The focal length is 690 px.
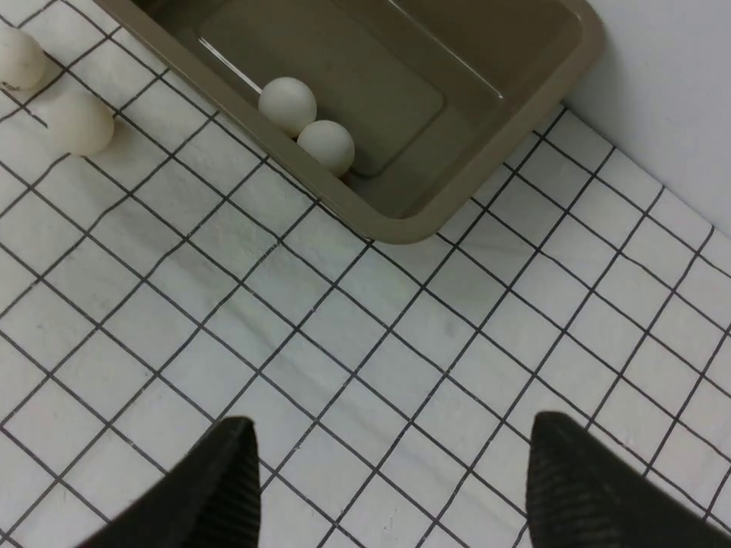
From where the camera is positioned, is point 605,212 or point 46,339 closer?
point 46,339

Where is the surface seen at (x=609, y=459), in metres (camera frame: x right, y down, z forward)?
(0.034, 0.026, 0.097)

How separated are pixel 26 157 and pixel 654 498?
469 mm

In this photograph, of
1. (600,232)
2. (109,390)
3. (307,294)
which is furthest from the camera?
(600,232)

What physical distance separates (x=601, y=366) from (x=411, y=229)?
0.186m

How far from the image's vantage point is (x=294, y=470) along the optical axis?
42.3cm

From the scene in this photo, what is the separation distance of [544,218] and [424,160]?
9.8 cm

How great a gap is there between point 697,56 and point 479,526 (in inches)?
12.81

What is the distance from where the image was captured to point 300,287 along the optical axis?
0.462 metres

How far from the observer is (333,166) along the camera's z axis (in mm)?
466

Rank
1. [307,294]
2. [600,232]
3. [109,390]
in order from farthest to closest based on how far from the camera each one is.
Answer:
[600,232]
[307,294]
[109,390]

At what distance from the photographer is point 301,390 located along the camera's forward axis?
440 mm

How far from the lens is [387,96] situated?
0.520m

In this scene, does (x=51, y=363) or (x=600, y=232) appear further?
(x=600, y=232)

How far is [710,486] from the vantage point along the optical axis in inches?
18.19

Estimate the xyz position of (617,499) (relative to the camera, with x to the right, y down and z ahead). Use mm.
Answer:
(31, 28, 85)

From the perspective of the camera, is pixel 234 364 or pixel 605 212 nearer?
pixel 234 364

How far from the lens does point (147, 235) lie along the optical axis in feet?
1.502

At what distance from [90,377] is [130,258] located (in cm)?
8.0

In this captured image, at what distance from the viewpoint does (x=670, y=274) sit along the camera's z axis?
0.510 m

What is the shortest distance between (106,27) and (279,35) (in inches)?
4.85

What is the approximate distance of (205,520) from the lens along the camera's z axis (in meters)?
0.086

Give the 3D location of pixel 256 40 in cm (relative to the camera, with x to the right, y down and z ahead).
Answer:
(-8.0, -17.3, 51.8)
